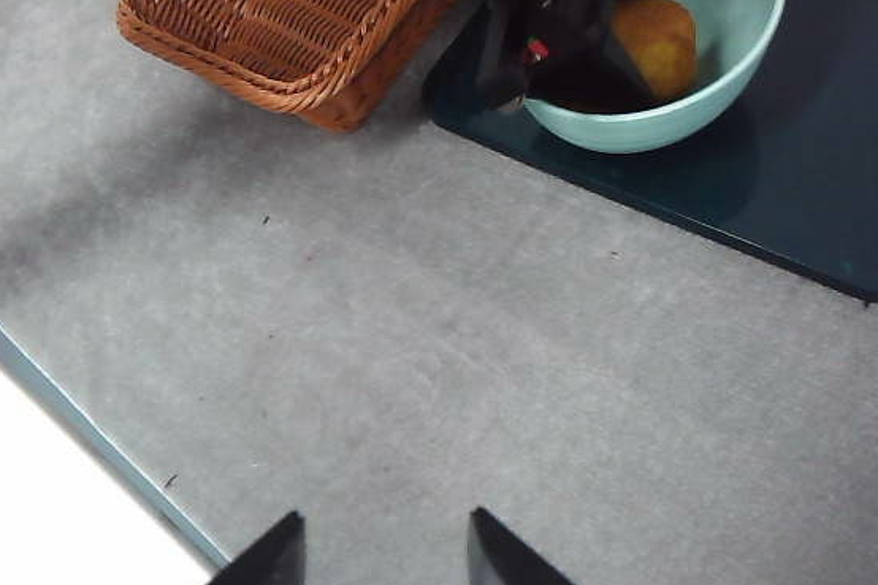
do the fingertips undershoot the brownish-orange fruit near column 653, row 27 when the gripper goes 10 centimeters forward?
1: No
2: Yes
2
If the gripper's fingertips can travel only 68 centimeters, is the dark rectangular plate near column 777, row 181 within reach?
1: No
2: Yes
2
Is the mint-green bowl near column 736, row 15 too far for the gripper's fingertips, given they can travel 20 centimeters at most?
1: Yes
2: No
1
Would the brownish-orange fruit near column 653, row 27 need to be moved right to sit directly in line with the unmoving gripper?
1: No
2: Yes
1
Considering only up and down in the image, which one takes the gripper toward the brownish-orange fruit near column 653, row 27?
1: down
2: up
2
